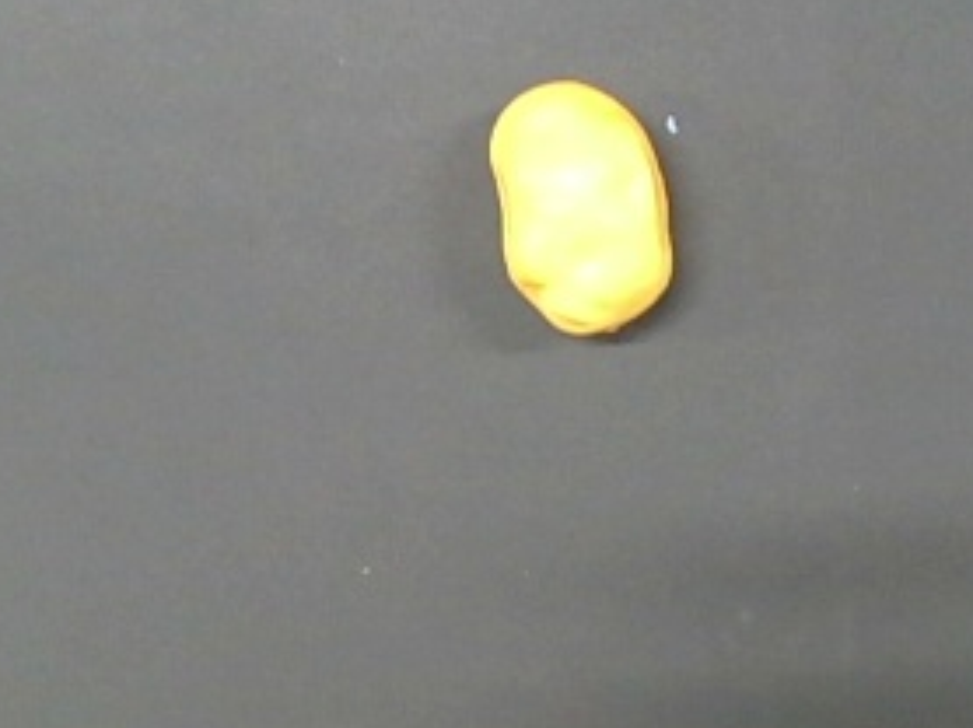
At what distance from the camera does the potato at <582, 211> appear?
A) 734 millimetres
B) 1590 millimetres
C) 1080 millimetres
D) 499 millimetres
D
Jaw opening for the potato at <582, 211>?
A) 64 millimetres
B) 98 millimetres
A
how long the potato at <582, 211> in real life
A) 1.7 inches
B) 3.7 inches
B
